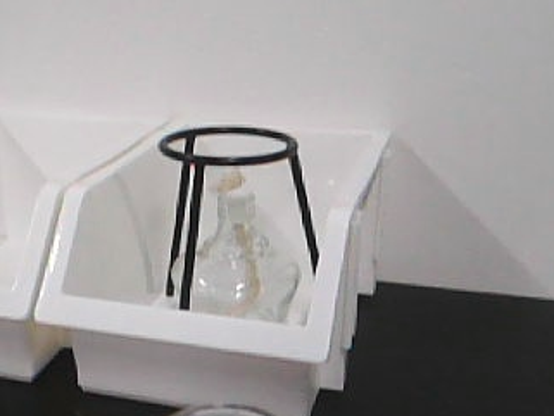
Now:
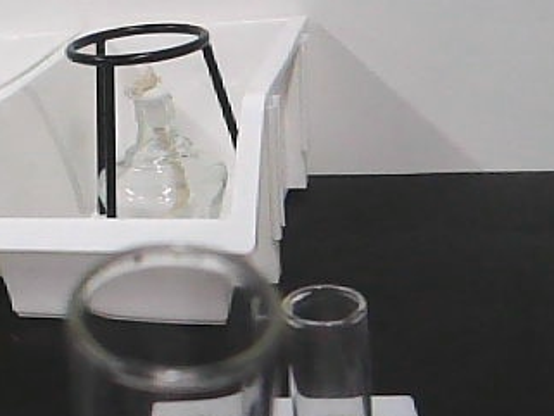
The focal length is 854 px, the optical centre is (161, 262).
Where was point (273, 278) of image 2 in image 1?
[337, 385]
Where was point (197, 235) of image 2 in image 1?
[271, 341]
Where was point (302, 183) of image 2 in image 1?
[371, 290]
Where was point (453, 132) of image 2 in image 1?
[525, 257]
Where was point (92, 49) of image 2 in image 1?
[181, 144]
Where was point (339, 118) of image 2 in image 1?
[411, 230]
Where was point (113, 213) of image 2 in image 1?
[186, 304]
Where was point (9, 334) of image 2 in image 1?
[72, 408]
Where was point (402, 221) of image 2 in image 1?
[468, 342]
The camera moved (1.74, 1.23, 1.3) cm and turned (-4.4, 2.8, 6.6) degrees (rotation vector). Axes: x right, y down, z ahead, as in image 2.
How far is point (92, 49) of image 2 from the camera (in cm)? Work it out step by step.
Same point in image 1: (181, 144)
Lens distortion: small
Without the rotation = (181, 144) rotated by (4.4, -2.8, -6.6) degrees = (122, 77)
Disparity in x = 122 - 92 = 30 px
Pixels from centre = 122 - 161 = -39 px
Depth = (focal length * move right - pixels from centre * move ahead) / disparity = (854 * 1.74 - (-39) * 1.3) / 30 = (1485.96 - (-50.7)) / 30 = 1536.66 / 30 = 51.2 cm
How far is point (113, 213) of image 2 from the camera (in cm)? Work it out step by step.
Same point in image 1: (186, 304)
Lens distortion: small
Without the rotation = (186, 304) rotated by (4.4, -2.8, -6.6) degrees = (145, 238)
Disparity in x = 145 - 113 = 32 px
Pixels from centre = 145 - 161 = -16 px
Depth = (focal length * move right - pixels from centre * move ahead) / disparity = (854 * 1.74 - (-16) * 1.3) / 32 = (1485.96 - (-20.8)) / 32 = 1506.76 / 32 = 47.1 cm
